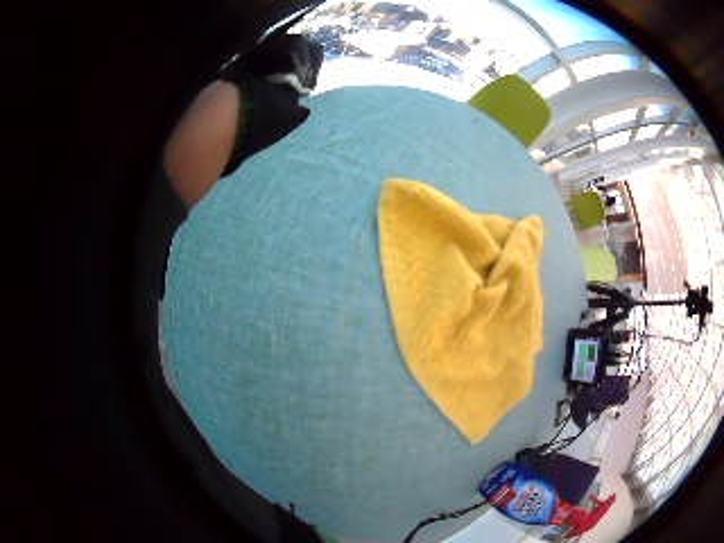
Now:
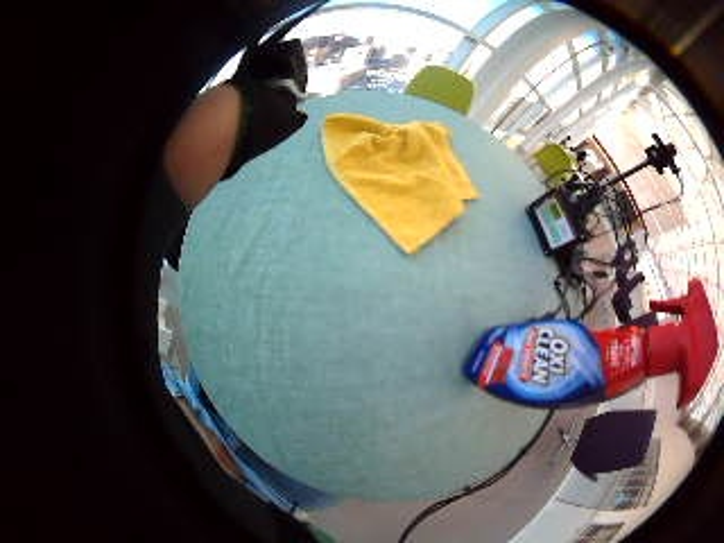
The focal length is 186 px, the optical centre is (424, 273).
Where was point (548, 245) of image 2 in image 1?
[569, 373]
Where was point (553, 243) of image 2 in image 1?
[574, 375]
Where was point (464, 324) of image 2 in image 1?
[488, 465]
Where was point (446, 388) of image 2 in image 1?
[462, 496]
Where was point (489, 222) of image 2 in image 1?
[540, 375]
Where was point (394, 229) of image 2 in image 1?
[467, 428]
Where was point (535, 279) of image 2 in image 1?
[547, 408]
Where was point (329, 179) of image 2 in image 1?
[398, 375]
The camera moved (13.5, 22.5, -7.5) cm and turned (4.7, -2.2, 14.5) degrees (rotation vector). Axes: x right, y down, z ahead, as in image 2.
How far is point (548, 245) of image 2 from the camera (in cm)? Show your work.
In image 1: (569, 373)
Lens distortion: too large to triangulate
Estimated depth ~ 34.3 cm
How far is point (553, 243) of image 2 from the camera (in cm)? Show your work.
In image 1: (574, 375)
Lens distortion: too large to triangulate
Estimated depth ~ 33.3 cm
